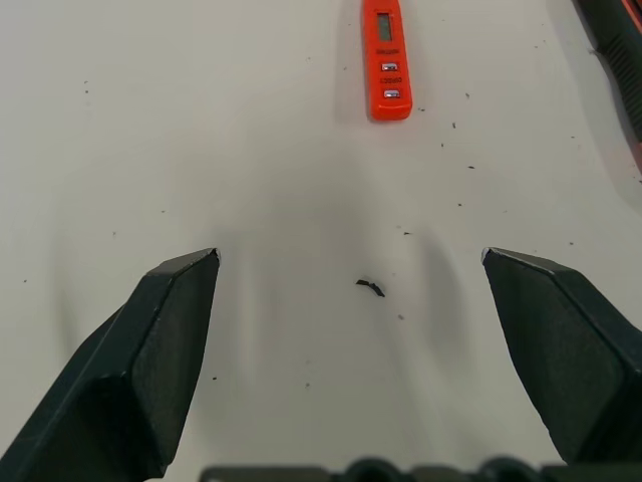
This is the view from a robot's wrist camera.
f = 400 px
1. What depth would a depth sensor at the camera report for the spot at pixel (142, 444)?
6.4 centimetres
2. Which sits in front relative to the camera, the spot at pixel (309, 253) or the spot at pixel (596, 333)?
the spot at pixel (596, 333)
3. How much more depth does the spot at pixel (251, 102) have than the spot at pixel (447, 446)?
3.9 centimetres
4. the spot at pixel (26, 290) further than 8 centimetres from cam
yes
